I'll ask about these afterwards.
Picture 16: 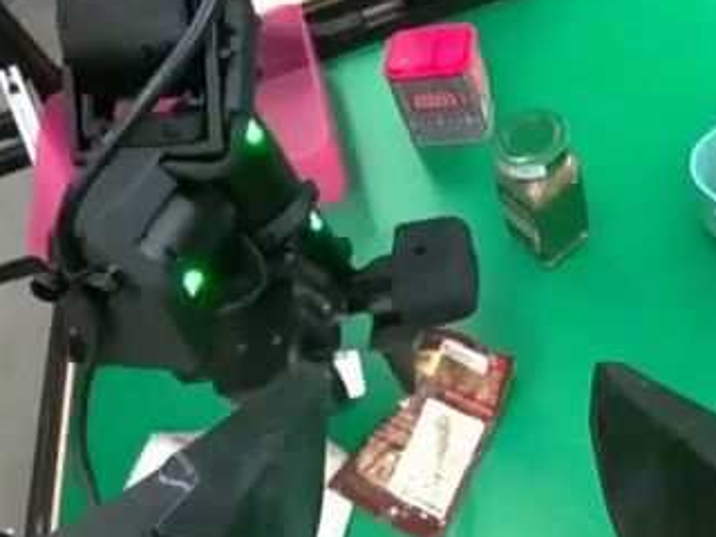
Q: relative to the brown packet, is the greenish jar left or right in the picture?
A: right
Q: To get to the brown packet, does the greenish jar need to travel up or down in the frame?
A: down
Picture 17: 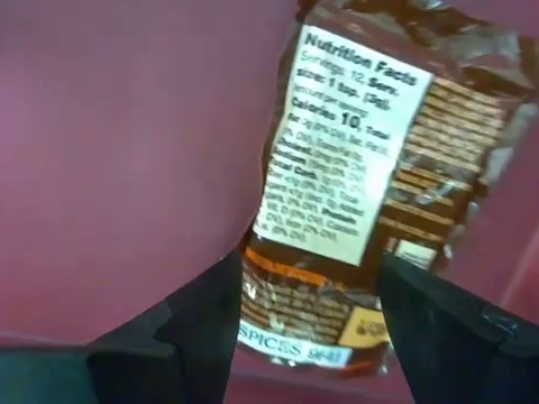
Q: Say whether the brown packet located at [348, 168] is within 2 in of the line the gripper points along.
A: yes
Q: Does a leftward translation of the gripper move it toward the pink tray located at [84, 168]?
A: yes
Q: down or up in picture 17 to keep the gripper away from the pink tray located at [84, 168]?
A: down
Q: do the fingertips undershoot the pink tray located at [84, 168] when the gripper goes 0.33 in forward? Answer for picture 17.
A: yes
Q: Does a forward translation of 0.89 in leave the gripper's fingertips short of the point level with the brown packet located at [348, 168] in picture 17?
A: no
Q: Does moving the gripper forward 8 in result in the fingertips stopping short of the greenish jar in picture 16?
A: yes
